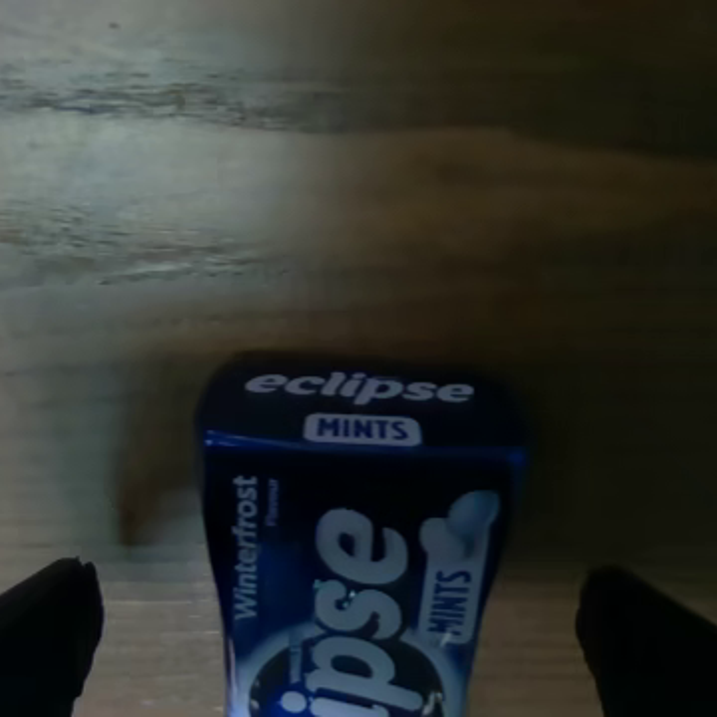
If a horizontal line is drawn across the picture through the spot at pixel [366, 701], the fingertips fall above it.
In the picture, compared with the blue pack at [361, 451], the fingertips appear lower.
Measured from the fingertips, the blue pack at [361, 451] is 28 mm away.
